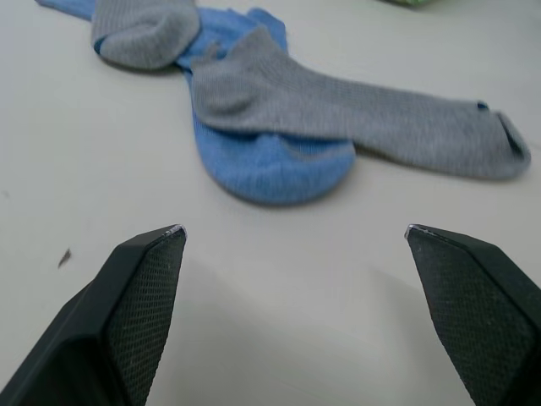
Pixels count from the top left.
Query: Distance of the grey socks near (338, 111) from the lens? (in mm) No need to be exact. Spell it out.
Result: One hundred ninety-five millimetres
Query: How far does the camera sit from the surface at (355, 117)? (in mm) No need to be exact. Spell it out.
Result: One hundred ninety-four millimetres
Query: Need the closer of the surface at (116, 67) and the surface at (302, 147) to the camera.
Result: The surface at (302, 147)
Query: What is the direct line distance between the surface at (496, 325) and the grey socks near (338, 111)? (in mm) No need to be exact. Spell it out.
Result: One hundred fifty-three millimetres
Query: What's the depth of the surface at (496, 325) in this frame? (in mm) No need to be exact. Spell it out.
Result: Sixty-four millimetres
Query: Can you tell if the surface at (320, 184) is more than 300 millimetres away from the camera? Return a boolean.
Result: False
